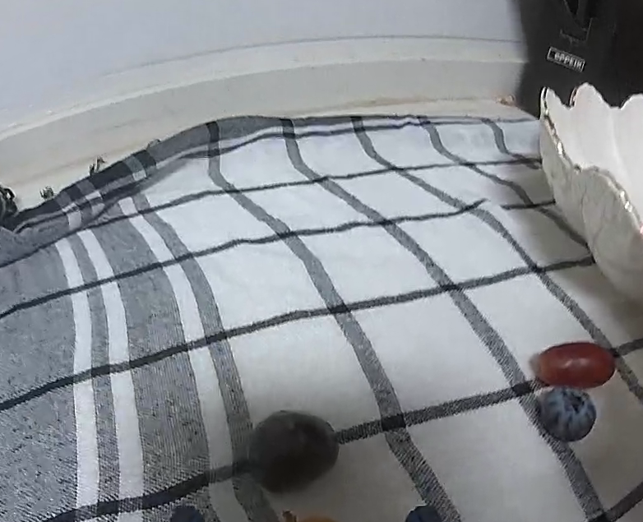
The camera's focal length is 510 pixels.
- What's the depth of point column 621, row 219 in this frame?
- about 0.178 m
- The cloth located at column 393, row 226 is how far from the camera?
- about 0.273 m
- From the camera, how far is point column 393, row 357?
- about 0.195 m
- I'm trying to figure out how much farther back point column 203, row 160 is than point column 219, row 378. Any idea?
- about 0.143 m
